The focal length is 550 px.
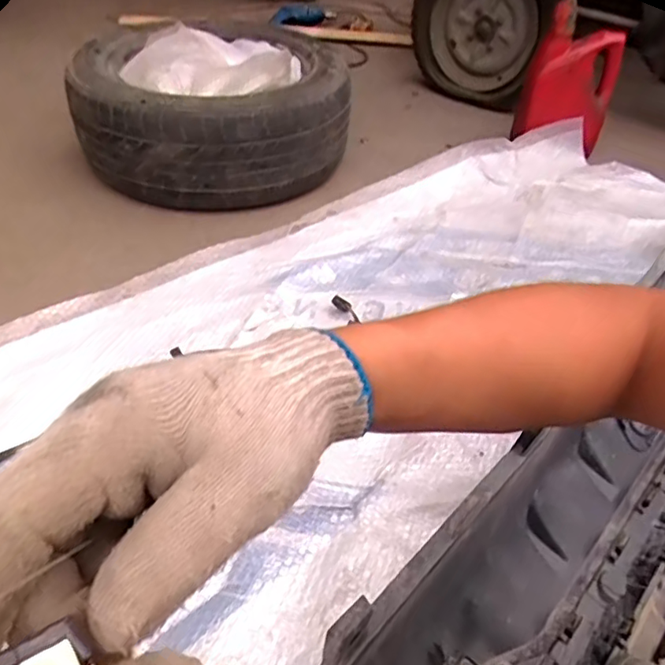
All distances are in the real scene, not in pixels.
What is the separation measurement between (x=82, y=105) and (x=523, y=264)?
91.4 cm

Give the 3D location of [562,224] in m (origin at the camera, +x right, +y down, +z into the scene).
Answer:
(0.478, -0.224, 1.152)

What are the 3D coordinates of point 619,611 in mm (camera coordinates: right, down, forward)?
(302, 293, 583)

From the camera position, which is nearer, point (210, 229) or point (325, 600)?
point (325, 600)

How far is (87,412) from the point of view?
16.1cm

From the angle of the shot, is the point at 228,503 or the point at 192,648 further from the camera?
the point at 192,648

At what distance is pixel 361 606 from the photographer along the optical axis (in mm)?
338

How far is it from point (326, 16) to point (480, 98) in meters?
0.920

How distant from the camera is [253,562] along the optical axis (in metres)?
0.606

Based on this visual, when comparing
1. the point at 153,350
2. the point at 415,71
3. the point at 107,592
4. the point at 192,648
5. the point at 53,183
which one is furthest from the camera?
the point at 415,71

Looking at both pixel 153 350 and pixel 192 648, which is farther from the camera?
pixel 153 350

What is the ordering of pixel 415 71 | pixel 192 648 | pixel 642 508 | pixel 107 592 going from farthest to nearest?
pixel 415 71
pixel 642 508
pixel 192 648
pixel 107 592

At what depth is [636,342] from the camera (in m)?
0.292

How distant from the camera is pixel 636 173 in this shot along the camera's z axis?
4.399 feet

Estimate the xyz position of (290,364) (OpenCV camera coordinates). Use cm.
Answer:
(-1.6, 1.2, 20.7)

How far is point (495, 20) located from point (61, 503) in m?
1.796

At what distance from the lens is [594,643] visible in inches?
22.16

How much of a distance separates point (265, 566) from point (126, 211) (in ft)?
2.596

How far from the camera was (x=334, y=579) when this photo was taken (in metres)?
0.603

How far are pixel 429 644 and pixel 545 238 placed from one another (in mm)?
840

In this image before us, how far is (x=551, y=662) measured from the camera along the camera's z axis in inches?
21.72

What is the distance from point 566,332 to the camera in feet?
0.916

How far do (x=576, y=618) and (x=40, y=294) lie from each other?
89.9cm
